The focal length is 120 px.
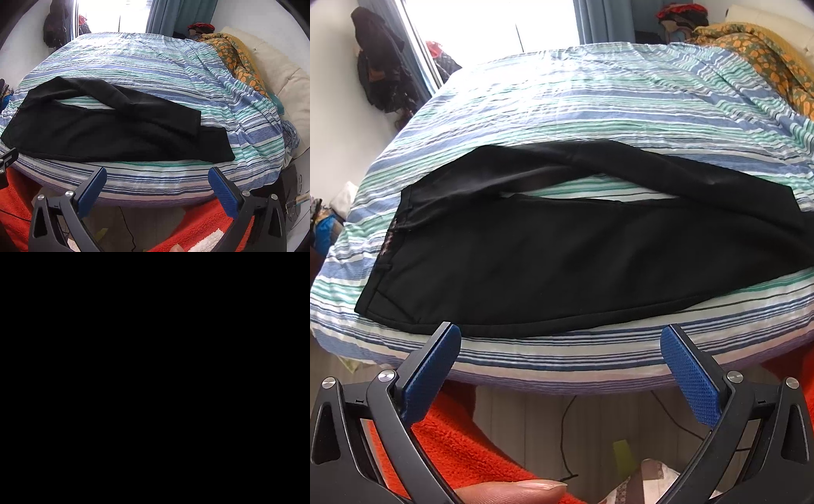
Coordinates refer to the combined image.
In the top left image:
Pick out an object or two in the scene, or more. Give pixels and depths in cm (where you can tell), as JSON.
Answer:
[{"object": "cream pillow", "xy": [275, 74]}, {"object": "orange rug", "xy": [195, 223], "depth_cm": 20.0}, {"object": "bed", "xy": [155, 63], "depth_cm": 64.8}, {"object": "pants", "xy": [108, 132], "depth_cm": 30.8}]

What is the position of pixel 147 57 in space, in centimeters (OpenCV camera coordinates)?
(-6.6, -53.0, 70.6)

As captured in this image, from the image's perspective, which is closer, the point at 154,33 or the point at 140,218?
the point at 140,218

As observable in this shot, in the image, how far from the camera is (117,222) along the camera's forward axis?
532 mm

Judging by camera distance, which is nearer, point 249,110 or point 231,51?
point 249,110

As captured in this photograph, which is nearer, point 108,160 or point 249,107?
point 108,160

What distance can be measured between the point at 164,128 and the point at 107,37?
4.329 feet

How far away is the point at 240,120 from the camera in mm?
438

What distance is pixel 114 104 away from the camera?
1.174 feet

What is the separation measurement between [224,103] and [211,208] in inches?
17.81

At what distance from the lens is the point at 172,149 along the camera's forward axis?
1.006ft

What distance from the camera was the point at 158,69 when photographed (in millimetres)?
606

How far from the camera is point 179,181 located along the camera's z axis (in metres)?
0.265

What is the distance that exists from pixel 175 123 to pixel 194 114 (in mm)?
88

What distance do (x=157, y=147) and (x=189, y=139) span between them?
3.87 inches

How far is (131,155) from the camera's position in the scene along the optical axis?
0.921 feet

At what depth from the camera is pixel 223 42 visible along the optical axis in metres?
0.703

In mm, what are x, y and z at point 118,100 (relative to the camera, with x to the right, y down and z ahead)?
(-124, -106, 357)
